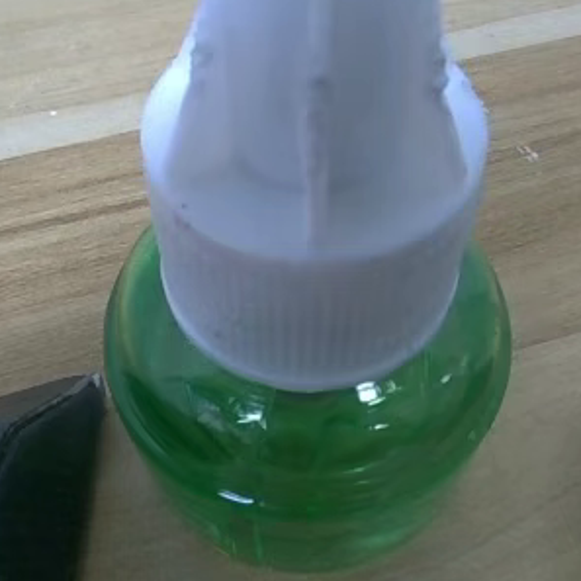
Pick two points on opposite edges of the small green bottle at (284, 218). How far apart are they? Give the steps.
Physical span ≈ 2.6 cm
Edges: (153, 218), (474, 218)
Span in the image = 474 - 153 = 321 px
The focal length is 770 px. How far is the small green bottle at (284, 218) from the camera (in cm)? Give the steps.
Distance = focal length * physical span / span in the image = 770 * 2.6 / 321 = 6.2 cm
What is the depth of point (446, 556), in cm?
9.7
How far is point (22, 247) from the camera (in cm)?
12.3
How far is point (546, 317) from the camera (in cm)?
11.7
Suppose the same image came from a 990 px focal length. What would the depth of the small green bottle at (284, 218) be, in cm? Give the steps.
Distance = focal length * physical span / span in the image = 990 * 2.6 / 321 = 8.0 cm
